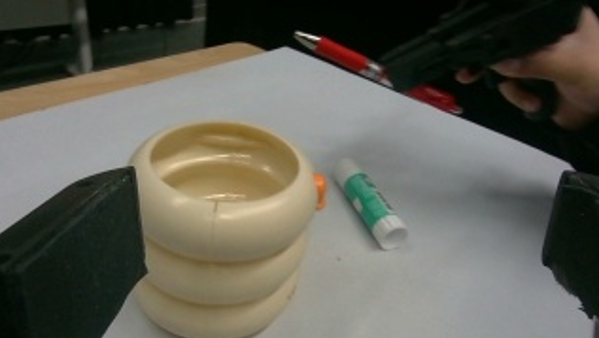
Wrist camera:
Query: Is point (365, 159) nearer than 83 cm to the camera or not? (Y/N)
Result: Y
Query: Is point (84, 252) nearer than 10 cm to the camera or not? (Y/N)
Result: Y
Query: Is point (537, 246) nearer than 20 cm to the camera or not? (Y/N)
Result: N
